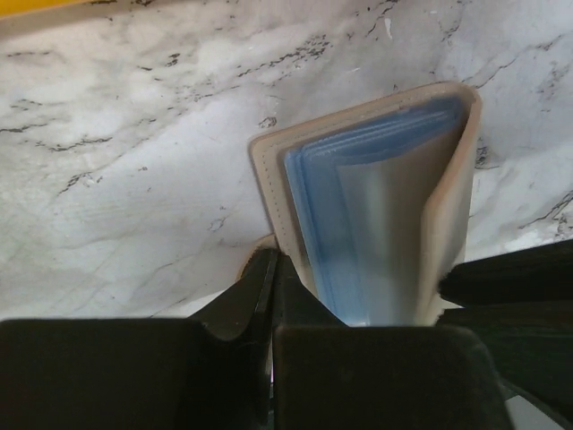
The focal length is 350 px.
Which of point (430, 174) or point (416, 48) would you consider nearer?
point (416, 48)

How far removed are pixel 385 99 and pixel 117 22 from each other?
91 millimetres

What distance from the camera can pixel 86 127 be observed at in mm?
105

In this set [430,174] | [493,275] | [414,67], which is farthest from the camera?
[430,174]

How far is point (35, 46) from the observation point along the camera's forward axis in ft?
0.302

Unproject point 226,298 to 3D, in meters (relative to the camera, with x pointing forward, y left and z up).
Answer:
(0.093, 0.016, -0.021)

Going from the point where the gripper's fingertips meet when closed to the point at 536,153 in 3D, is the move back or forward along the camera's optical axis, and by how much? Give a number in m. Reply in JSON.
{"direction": "forward", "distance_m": 0.021}

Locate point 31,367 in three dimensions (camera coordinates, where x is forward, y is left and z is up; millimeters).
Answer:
(30, 22, -13)

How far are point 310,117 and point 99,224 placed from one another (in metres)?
0.083

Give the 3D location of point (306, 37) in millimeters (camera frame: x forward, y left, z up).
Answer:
(111, -6, 58)

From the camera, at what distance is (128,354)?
3.1cm

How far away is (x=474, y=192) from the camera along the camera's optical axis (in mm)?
170

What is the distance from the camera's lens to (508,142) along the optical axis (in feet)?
0.526

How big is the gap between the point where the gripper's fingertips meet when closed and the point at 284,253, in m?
0.006

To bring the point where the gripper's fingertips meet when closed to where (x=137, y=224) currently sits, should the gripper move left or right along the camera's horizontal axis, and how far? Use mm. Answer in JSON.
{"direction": "left", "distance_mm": 48}

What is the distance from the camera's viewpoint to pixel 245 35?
0.106 m

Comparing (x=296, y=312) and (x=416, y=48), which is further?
(x=416, y=48)

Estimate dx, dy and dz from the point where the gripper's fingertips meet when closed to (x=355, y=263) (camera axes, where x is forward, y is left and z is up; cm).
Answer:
(1.3, -3.7, -0.2)

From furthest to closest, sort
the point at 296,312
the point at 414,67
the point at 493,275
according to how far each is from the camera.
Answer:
1. the point at 414,67
2. the point at 493,275
3. the point at 296,312

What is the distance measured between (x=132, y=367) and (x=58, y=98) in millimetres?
99

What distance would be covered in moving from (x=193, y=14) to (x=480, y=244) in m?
0.178

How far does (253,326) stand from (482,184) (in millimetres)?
144

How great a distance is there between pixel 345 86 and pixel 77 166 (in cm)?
9.3

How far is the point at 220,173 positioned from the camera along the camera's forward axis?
0.413 ft

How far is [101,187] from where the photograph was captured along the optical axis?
0.380ft

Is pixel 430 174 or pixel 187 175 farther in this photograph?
pixel 430 174

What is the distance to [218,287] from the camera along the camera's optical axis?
6.01 inches
